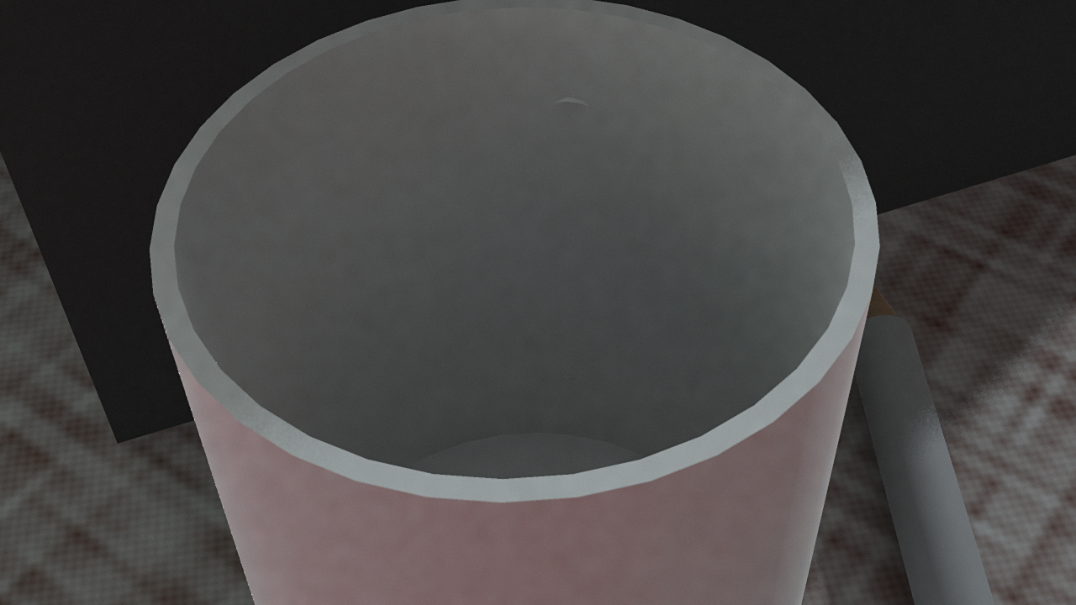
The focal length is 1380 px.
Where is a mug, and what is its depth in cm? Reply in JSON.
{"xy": [519, 311], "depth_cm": 25.4}
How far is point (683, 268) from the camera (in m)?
0.23
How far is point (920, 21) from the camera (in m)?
0.29
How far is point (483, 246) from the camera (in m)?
0.24
